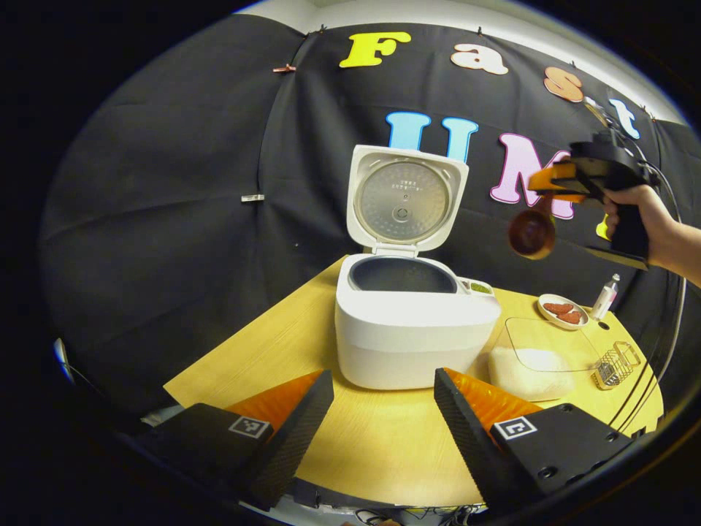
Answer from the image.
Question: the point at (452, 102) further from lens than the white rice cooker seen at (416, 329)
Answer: yes

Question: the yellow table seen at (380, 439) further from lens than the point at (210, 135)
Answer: no

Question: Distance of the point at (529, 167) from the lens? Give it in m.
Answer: roughly 0.562 meters

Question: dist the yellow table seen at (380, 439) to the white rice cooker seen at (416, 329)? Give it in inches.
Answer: roughly 7.8 inches

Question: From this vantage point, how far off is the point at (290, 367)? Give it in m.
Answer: roughly 0.371 meters

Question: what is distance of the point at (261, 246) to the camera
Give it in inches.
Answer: roughly 37.9 inches

